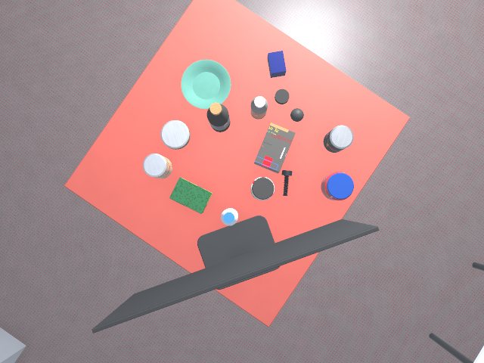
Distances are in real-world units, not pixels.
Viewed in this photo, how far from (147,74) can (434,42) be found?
1.473 meters

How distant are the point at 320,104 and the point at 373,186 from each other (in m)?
0.916

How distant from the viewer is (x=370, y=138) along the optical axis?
1499 millimetres

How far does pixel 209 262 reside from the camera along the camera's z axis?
1.479 m

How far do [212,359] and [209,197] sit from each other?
111.5 centimetres

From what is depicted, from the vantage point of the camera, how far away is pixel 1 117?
2.325 meters

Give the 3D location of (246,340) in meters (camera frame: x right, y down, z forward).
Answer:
(0.023, 0.729, 2.280)

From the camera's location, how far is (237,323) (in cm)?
228.3

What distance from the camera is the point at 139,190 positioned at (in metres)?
1.499

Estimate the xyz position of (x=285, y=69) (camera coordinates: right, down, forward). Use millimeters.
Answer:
(127, -328, 1453)

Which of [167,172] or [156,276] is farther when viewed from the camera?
[156,276]

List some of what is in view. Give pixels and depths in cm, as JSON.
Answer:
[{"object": "can", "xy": [338, 139], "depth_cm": 137.7}, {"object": "plate", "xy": [206, 83], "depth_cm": 150.5}]

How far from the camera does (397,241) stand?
2.291 meters

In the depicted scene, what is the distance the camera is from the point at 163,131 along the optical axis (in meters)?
1.469

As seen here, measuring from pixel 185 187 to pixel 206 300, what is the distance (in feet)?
3.200

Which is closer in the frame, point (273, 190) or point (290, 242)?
point (290, 242)

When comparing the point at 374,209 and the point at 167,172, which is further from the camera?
the point at 374,209

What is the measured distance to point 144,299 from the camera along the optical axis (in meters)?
1.153
